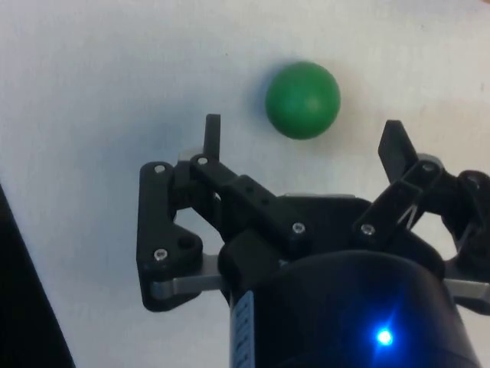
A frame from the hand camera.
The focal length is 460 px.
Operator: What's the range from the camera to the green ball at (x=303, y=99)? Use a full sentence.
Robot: The estimated depth of the green ball at (x=303, y=99) from the camera is 25.5 cm.
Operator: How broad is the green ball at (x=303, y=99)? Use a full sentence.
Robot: The real width of the green ball at (x=303, y=99) is roughly 4.2 cm.
